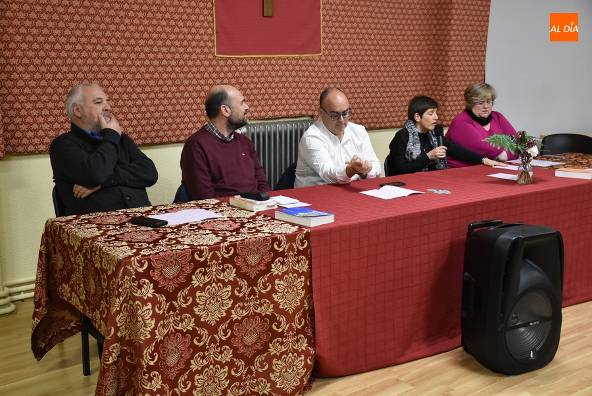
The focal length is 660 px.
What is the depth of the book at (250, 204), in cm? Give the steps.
Endpoints: (229, 202), (277, 206)
Physical size ≈ 23.8 cm
Size in the image = √((277 - 229)² + (206 - 202)²) = 48 px
Depth = focal length × physical size / size in the image = 660 × 23.8 / 48 = 327.2 cm
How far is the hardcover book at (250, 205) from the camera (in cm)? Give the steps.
Endpoints: (229, 202), (277, 206)
Physical size ≈ 23.7 cm
Size in the image = √((277 - 229)² + (206 - 202)²) = 48 px
Depth = focal length × physical size / size in the image = 660 × 23.7 / 48 = 325.9 cm
